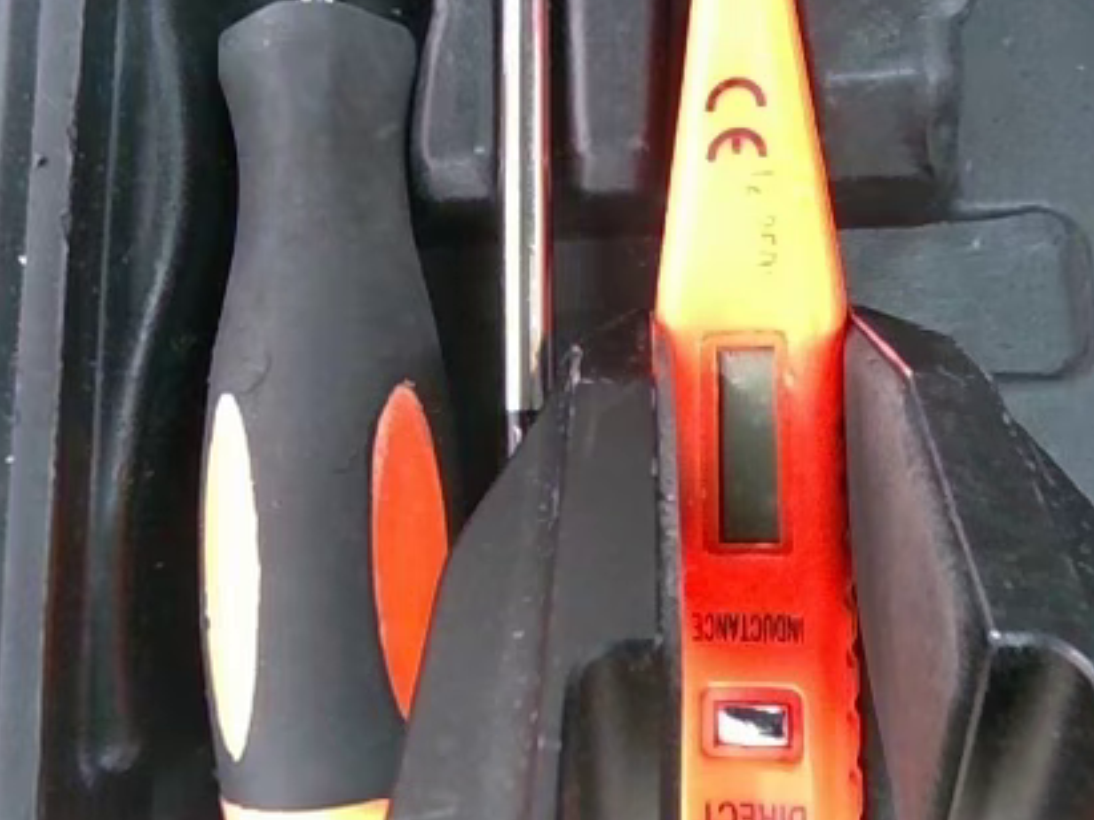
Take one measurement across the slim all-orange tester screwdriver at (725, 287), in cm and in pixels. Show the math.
Physical size ≈ 1.7 cm
Edge pixels: (658, 290), (844, 284)
Apparent size = √((844 − 658)² + (290 − 284)²) = 186 px
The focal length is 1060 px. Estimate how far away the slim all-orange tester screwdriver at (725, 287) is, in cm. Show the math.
Distance = focal length × physical size ÷ apparent size = 1060 × 1.7 ÷ 186 = 9.7 cm
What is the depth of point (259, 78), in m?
0.101
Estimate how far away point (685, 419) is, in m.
0.090
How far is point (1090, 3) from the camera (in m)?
0.122
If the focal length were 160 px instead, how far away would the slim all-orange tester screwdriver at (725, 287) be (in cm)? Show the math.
Distance = focal length × physical size ÷ apparent size = 160 × 1.7 ÷ 186 = 1.5 cm
